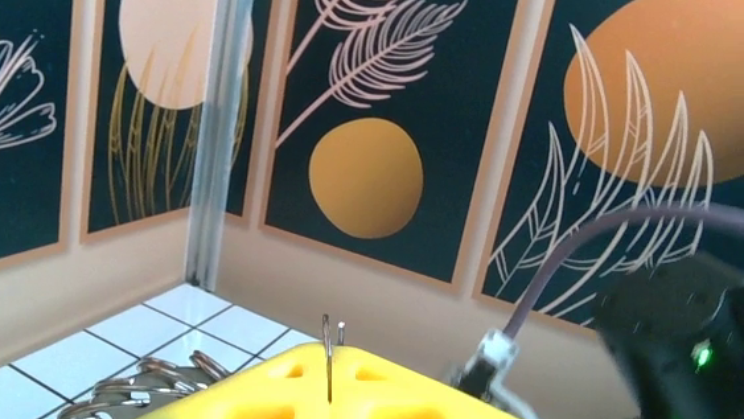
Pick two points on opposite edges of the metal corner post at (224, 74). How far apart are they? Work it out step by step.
Actual span ≈ 5.4 cm
Edges: (208, 72), (242, 77)
Span in pixels = √((242 − 208)² + (77 − 72)²) = 34 px
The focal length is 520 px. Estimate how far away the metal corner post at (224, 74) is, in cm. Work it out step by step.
Distance = focal length × actual span / span in pixels = 520 × 5.4 / 34 = 82.6 cm
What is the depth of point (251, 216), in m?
0.87
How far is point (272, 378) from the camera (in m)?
0.08
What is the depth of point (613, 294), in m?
0.27
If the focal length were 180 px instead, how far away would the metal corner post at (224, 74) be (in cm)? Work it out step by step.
Distance = focal length × actual span / span in pixels = 180 × 5.4 / 34 = 28.6 cm
